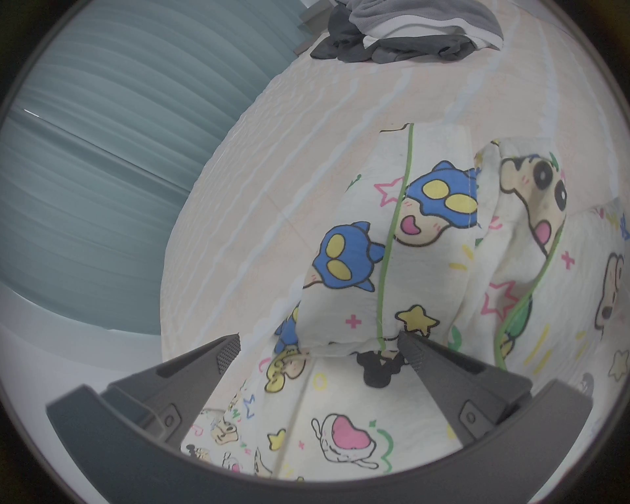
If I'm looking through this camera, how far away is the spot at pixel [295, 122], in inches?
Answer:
9.5 in or so.
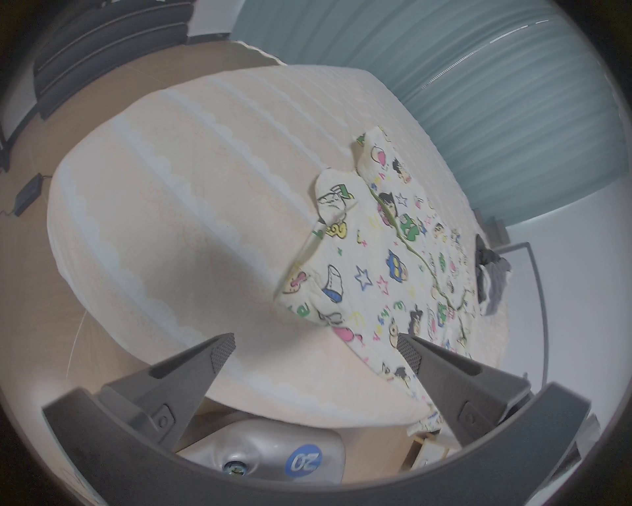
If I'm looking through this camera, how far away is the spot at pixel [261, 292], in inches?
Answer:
5.1 in or so.
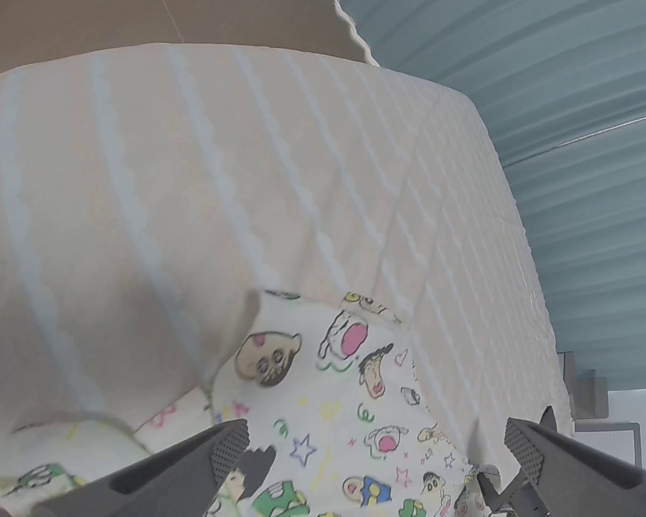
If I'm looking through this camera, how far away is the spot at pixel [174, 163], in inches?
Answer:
8.3 in or so.
